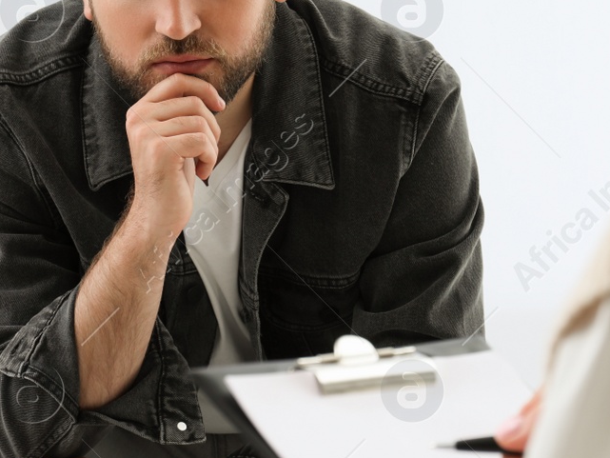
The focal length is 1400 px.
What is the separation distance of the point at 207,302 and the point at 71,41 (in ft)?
1.08

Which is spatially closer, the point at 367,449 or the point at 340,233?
the point at 367,449

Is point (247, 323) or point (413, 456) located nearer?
point (413, 456)

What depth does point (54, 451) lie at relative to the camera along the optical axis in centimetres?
140

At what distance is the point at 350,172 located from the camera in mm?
1504

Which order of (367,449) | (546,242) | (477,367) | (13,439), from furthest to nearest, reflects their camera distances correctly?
1. (546,242)
2. (13,439)
3. (477,367)
4. (367,449)

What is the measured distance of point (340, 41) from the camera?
5.12 ft

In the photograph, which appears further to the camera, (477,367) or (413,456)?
(477,367)

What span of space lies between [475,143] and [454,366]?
1839mm

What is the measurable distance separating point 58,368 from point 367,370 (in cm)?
44

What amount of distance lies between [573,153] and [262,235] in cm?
149

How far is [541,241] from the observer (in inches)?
113

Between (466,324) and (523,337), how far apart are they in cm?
142

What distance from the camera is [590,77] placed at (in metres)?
2.80

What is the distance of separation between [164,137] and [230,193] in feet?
0.58

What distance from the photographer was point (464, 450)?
35.2 inches

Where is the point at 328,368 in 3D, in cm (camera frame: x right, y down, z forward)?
(2, 10, 102)

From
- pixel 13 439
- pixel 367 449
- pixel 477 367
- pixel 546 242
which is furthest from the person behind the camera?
pixel 546 242

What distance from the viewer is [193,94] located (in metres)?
1.43

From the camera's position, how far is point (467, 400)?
3.34 feet

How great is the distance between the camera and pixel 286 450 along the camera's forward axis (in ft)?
2.87

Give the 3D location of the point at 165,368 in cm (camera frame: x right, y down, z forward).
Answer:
(-14, 14, 142)

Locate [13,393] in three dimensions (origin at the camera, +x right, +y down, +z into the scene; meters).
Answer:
(-0.28, 0.16, 1.35)
